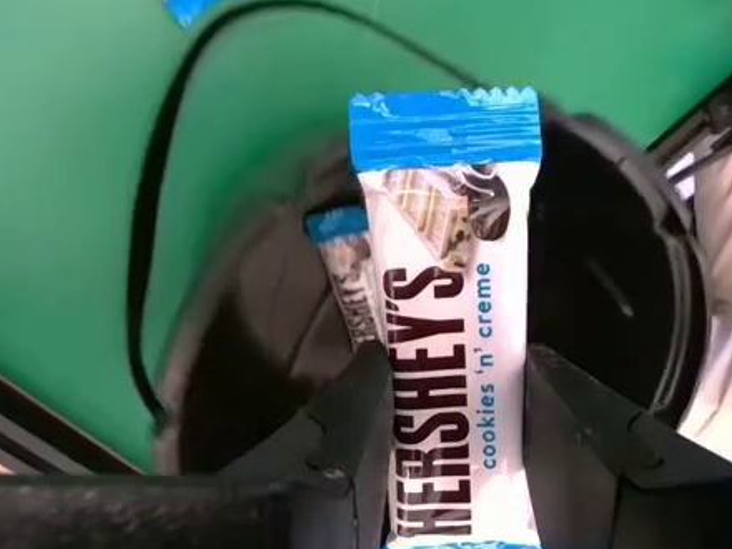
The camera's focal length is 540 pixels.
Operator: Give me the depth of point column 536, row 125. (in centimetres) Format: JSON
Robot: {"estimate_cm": 8.4}
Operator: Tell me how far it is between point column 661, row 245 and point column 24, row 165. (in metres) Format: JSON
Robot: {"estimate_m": 0.232}
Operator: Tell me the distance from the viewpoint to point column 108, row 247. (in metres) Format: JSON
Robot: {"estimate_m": 0.229}
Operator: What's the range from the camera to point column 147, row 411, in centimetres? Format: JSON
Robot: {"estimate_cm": 26.0}
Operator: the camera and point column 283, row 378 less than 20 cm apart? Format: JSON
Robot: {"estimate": false}
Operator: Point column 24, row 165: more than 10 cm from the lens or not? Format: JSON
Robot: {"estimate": true}
